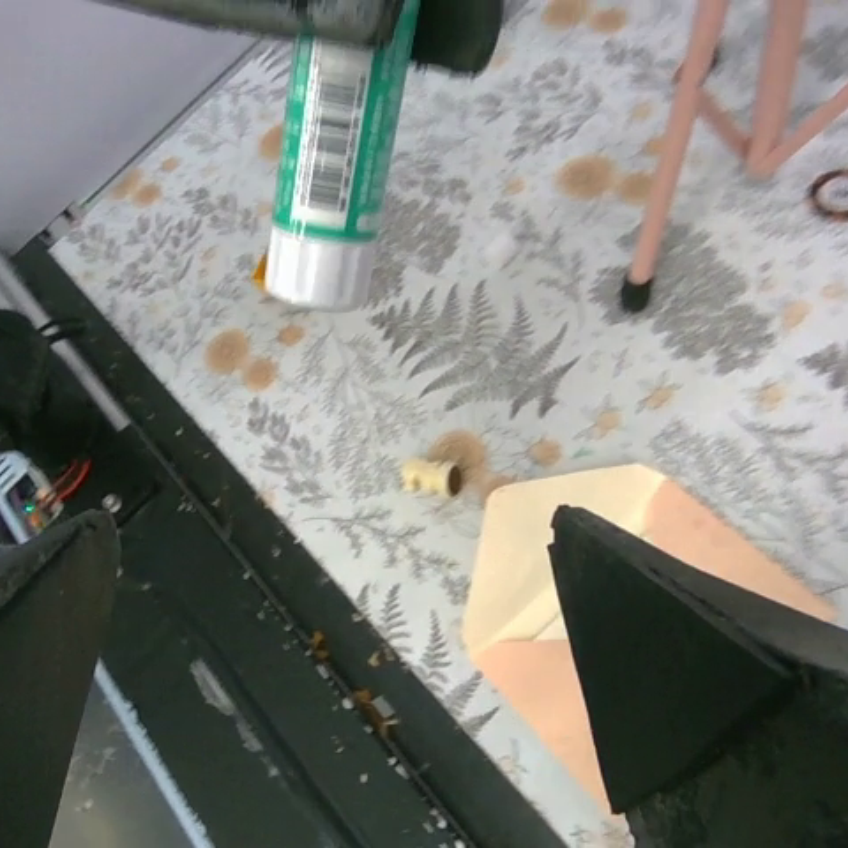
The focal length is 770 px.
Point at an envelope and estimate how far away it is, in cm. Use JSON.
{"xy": [633, 495], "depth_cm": 45.7}
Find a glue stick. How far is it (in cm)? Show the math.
Position in the image: (347, 78)
Edges: (283, 141), (391, 158)
Size in the image = sqrt((391 - 283)^2 + (158 - 141)^2) = 109 px
Real size: about 1.8 cm
Distance from the camera = focal length * real size / size in the image = 770 * 1.8 / 109 = 12.7 cm
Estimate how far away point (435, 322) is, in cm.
55.9
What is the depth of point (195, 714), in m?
0.497
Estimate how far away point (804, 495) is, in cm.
42.6
